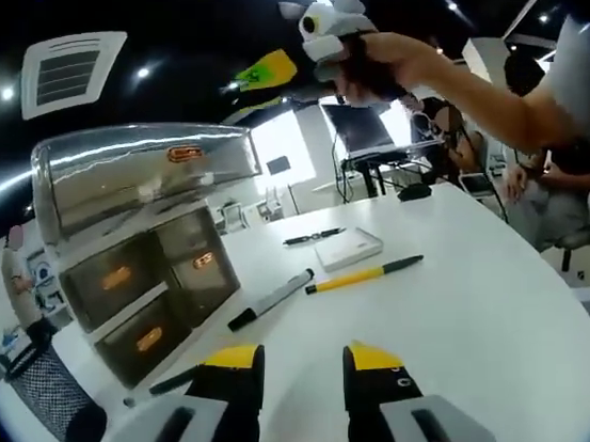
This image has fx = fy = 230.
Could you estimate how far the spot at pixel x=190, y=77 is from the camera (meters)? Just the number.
2.4
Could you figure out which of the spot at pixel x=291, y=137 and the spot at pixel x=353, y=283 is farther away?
spot at pixel x=291, y=137
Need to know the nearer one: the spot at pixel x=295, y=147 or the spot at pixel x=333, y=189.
spot at pixel x=333, y=189
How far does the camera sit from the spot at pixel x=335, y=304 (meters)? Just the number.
0.2
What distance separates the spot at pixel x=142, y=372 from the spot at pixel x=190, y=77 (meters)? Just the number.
3.4
